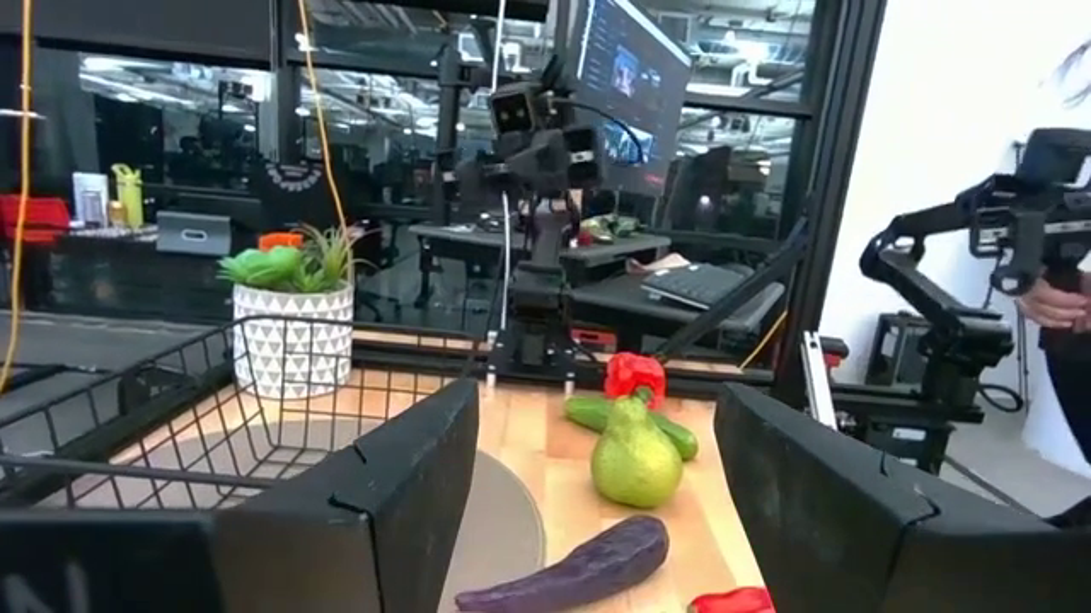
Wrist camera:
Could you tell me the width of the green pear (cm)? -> 7.7
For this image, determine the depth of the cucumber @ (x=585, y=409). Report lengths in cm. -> 65.1
